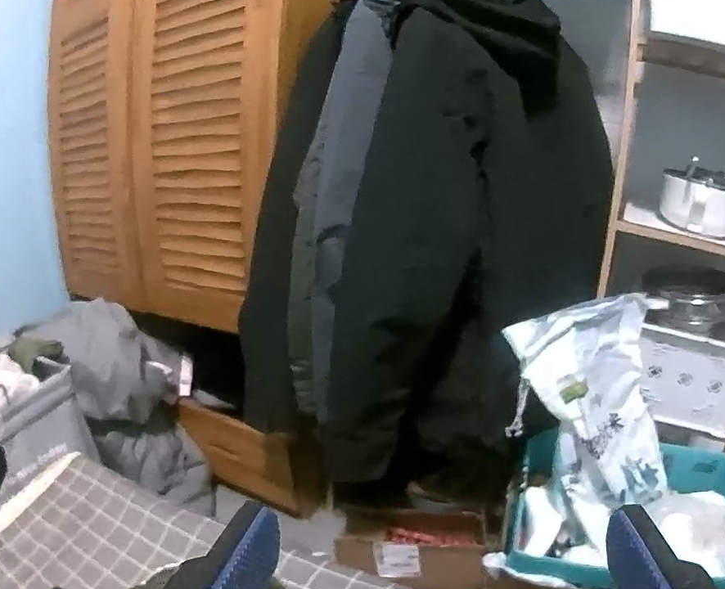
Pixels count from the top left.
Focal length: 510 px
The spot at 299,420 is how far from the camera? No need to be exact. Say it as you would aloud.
Eighty centimetres.
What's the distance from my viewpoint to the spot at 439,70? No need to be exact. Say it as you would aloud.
Sixty-one centimetres.
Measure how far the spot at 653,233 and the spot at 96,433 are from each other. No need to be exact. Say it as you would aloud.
One hundred ten centimetres.
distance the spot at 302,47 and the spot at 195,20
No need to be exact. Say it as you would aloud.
Twenty-two centimetres.
